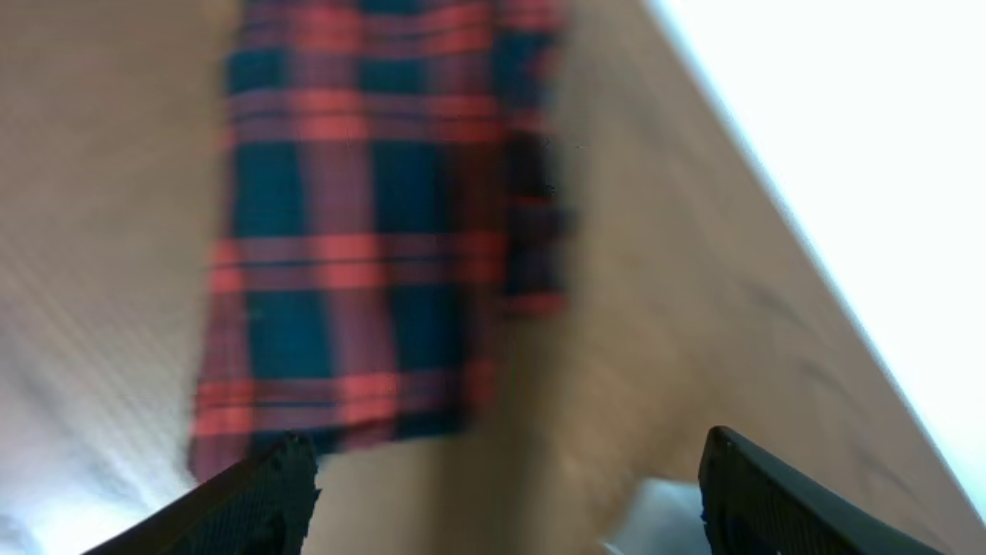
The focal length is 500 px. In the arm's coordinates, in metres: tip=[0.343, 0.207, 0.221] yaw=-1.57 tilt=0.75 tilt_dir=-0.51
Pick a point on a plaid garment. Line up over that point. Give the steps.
Plaid garment: at (389, 241)
Going straight down, the gripper lands at: (339, 398)
Error right in the picture: about 0.018 m
Error up in the picture: about 0.087 m
Picture right, in the arm's axes = (cos(yaw), sin(yaw)) = (cos(-1.57), sin(-1.57)) = (0.001, -1.000)
Picture up, in the arm's axes = (-sin(yaw), cos(yaw)) = (1.000, 0.001)
Move = error right * picture right + error up * picture up = 0.018 * (0.001, -1.000) + 0.087 * (1.000, 0.001) = (0.087, -0.018) m
New position = tip + move = (0.343, 0.207) + (0.087, -0.018) = (0.430, 0.189) m
Length of the move = sqrt(0.087^2 + (-0.018)^2) = 0.089 m
Already lined up (within 0.02 m)? 0.089 >= 0.02, so no
